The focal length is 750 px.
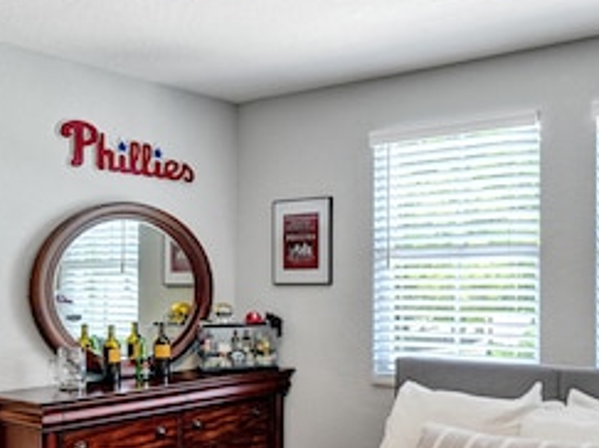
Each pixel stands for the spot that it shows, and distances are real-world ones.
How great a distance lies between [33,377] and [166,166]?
1.36 m

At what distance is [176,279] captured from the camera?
4600 mm

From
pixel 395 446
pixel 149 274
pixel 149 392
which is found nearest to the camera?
pixel 395 446

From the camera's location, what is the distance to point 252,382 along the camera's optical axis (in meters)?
4.31

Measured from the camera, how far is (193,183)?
15.6 ft

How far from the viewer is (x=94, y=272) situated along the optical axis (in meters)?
4.26

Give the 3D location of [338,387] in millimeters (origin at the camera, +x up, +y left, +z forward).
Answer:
(-939, -236, 4255)

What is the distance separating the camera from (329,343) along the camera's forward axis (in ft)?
14.3

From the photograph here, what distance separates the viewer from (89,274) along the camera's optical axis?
13.9 ft

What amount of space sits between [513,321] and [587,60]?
4.21 ft

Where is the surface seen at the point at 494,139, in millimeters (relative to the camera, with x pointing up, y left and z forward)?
(426, -978, 3676)

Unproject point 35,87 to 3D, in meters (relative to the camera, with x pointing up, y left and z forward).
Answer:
(0.65, 1.24, 4.09)

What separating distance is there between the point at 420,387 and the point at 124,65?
2285 millimetres

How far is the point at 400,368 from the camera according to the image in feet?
12.5

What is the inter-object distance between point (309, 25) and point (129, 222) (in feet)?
5.28

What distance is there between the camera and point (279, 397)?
4495mm

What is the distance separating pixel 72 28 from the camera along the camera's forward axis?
12.2 feet

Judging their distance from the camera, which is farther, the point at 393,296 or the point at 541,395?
the point at 393,296

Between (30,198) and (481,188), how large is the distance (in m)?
2.21

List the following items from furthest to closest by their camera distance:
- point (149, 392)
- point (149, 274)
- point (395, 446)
point (149, 274) > point (149, 392) > point (395, 446)

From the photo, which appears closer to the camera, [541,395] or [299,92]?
[541,395]

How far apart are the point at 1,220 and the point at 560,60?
9.03 ft

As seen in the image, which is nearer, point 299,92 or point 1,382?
point 1,382
